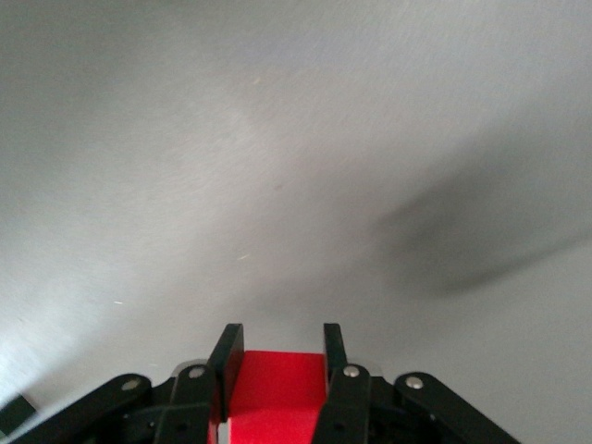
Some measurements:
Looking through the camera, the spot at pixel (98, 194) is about 269mm away.
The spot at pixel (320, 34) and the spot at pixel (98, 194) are 198mm apart.
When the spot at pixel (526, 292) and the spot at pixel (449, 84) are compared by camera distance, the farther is the spot at pixel (526, 292).
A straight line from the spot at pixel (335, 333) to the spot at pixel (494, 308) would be 121mm long.
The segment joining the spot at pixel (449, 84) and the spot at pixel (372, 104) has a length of 38mm.
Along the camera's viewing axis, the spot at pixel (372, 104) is 189mm out.
